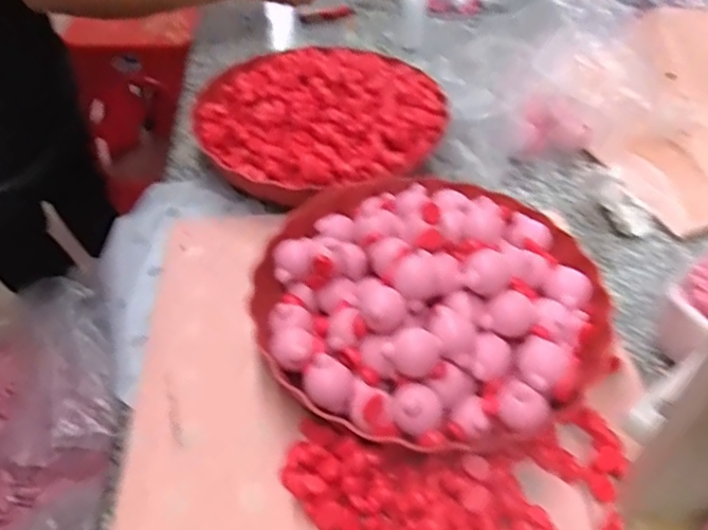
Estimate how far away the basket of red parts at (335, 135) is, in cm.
60.8
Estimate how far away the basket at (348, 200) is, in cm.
44.9
